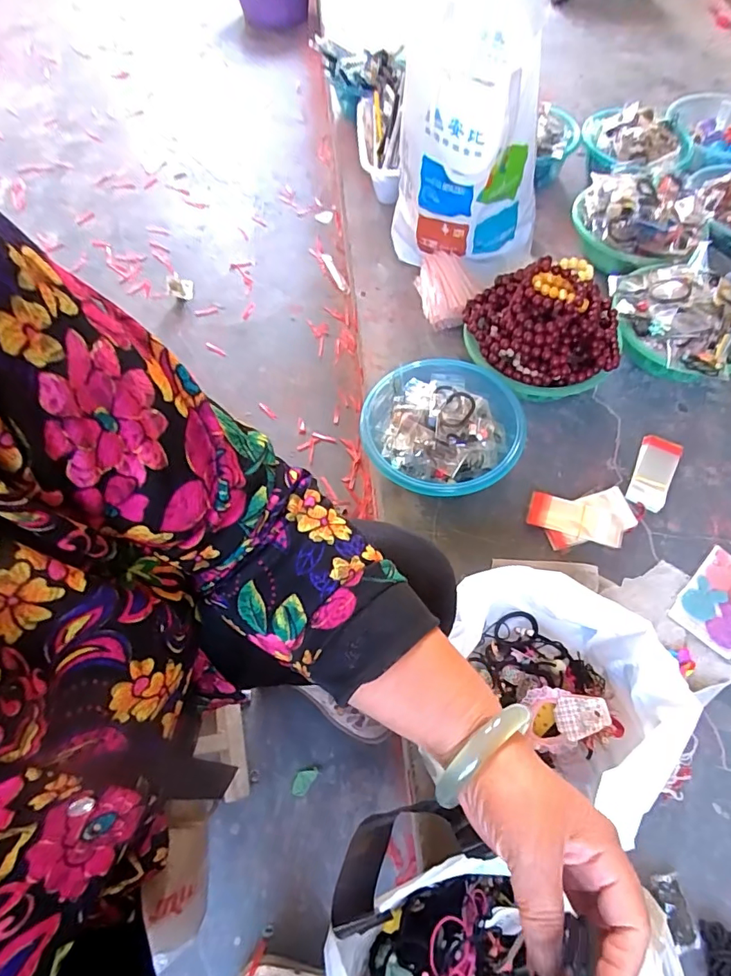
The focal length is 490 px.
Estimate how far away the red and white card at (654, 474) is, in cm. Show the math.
Opposite edges: (670, 441), (645, 511)
Actual span ≈ 11.0 cm
Span in pixels = √((670 − 645)² + (511 − 441)²) = 74 px
Distance = focal length × actual span / span in pixels = 490 × 11.0 / 74 = 72.8 cm
